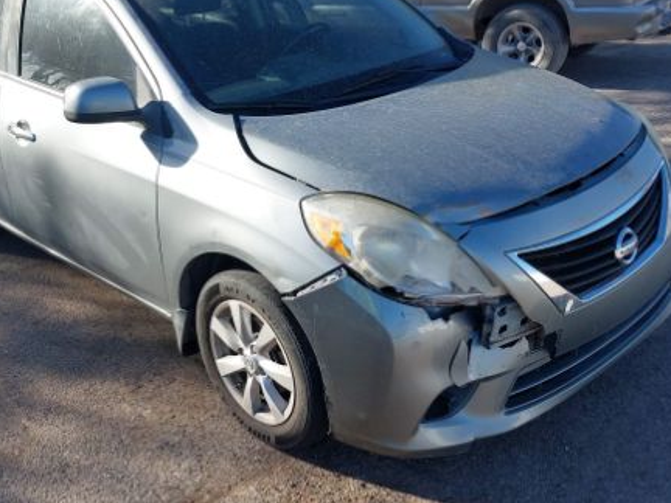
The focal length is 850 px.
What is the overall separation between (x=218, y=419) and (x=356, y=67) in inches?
62.4

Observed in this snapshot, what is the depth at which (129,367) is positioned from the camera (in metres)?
3.76

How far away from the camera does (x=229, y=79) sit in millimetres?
3355

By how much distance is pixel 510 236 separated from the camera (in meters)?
2.63

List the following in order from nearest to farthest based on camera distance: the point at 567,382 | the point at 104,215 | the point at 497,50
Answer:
the point at 567,382 → the point at 104,215 → the point at 497,50

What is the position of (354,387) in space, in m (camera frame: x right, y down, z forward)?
(0.06, 0.43, 2.71)

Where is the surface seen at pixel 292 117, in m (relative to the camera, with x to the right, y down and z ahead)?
(-0.16, -0.50, 3.15)

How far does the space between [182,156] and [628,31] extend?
5791 mm

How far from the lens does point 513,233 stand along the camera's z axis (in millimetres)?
2641

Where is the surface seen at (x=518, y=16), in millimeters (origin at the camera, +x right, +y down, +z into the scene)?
(1706, -2204, 8017)

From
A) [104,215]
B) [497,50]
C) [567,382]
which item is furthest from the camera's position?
[497,50]

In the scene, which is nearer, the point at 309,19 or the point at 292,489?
the point at 292,489

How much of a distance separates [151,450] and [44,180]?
137 cm

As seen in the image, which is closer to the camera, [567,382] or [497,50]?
[567,382]

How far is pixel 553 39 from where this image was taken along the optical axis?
7.92m

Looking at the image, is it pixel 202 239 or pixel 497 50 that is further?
pixel 497 50

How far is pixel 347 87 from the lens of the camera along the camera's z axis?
348 cm

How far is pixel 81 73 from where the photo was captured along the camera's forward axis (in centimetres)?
362

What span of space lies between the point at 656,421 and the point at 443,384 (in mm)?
1091

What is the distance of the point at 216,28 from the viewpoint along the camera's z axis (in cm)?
353

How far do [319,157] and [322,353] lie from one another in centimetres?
66

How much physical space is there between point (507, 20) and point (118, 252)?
5669 millimetres

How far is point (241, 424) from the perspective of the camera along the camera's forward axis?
3308 millimetres
